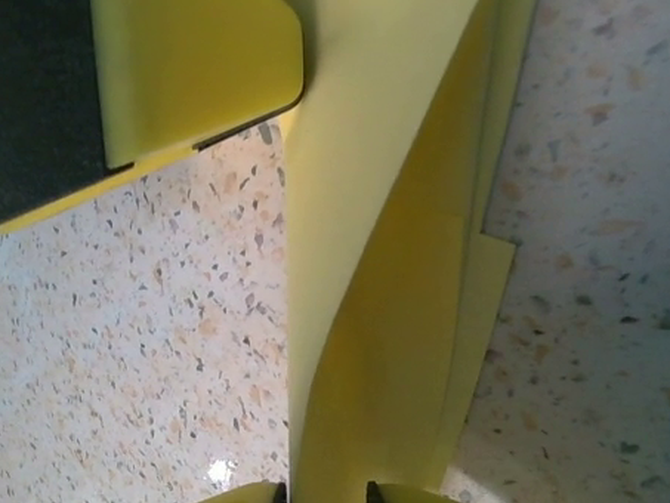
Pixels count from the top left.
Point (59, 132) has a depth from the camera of 3 inches.
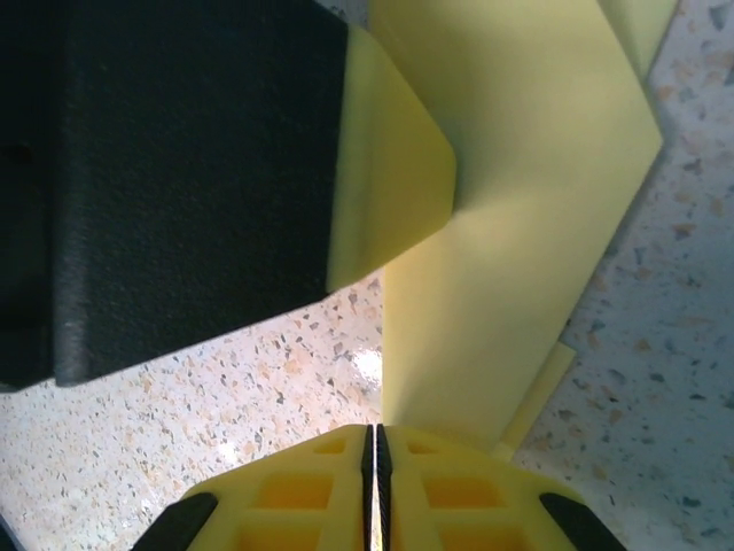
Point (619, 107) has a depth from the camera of 3 inches.
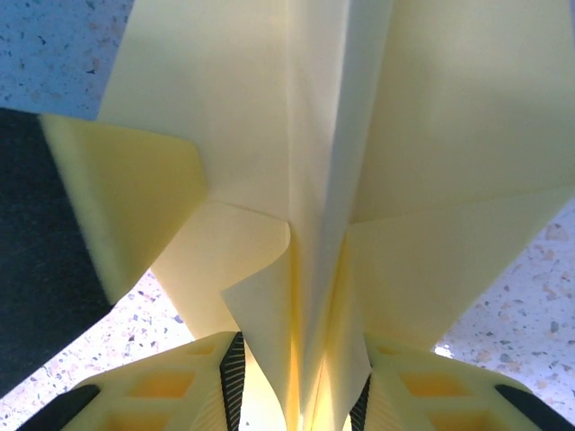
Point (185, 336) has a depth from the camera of 5 inches.
